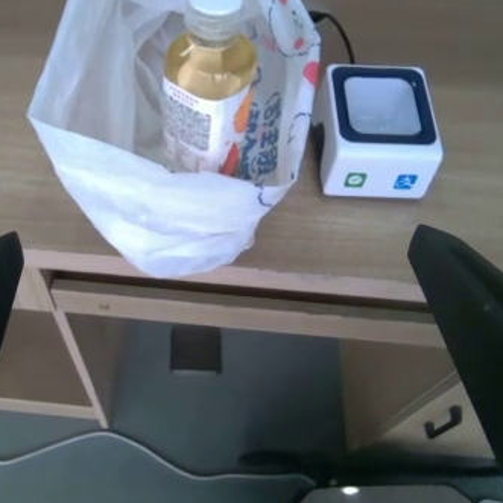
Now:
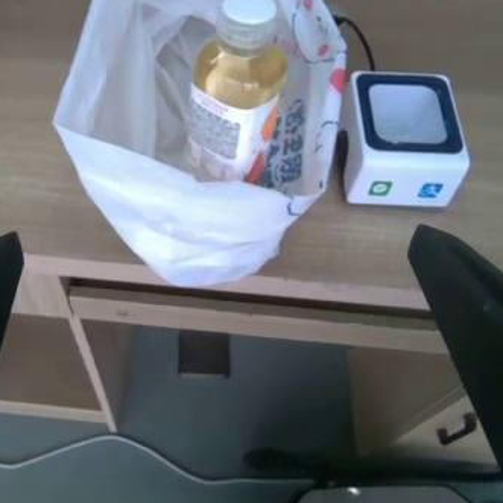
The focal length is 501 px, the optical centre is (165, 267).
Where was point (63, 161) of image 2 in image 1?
[43, 156]
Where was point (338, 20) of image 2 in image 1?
[317, 15]
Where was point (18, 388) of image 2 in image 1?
[8, 384]
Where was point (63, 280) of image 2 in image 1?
[43, 273]
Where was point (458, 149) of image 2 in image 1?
[431, 141]
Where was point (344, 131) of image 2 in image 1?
[320, 123]
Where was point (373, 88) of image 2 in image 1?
[348, 81]
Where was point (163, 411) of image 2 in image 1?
[155, 407]
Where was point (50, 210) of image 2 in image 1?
[30, 203]
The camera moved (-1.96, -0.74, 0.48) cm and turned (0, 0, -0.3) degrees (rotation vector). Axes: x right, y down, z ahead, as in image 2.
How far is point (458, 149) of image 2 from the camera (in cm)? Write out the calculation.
Match in image 1: (431, 141)
Lens distortion: small
Corrected for the turn = (431, 141) rotated by (0, 0, 0.3) degrees = (432, 142)
Disparity in x = 432 - 458 = -26 px
Pixels from centre = 432 - 165 = 267 px
Depth = (focal length · move right - pixels from centre · move ahead) / disparity = (501 · (-1.96) - 267 · 0.48) / (-26) = (-981.96 - 128.16) / (-26) = -1110.12 / (-26) = 42.7 cm
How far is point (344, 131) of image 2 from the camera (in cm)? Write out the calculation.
Match in image 1: (320, 123)
Lens distortion: small
Corrected for the turn = (320, 123) rotated by (0, 0, 0.3) degrees = (321, 124)
Disparity in x = 321 - 344 = -23 px
Pixels from centre = 321 - 165 = 156 px
Depth = (focal length · move right - pixels from centre · move ahead) / disparity = (501 · (-1.96) - 156 · 0.48) / (-23) = (-981.96 - 74.88) / (-23) = -1056.84 / (-23) = 45.9 cm
